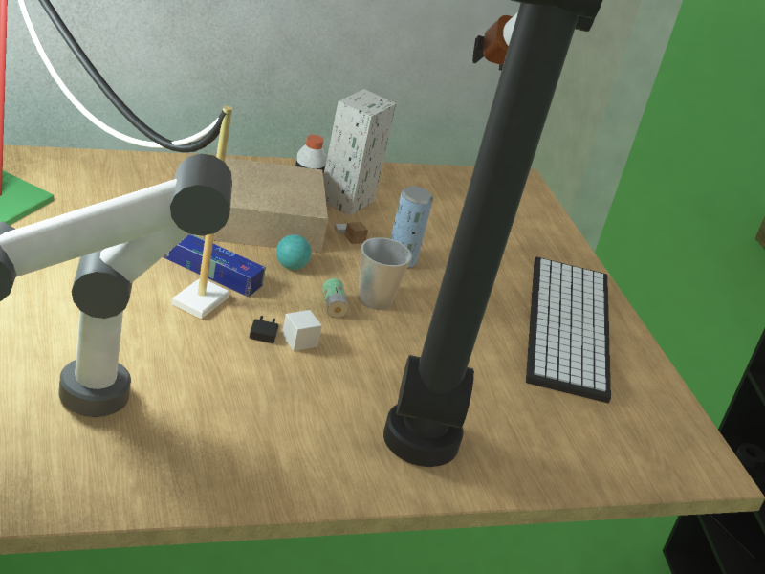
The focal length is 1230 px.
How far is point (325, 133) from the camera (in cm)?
245.0
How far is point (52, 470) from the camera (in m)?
1.519
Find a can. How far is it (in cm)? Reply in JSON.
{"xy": [412, 219], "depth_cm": 200.2}
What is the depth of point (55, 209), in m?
2.001
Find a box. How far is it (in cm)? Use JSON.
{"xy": [357, 150], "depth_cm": 210.2}
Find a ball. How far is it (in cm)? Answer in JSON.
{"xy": [294, 252], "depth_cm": 195.4}
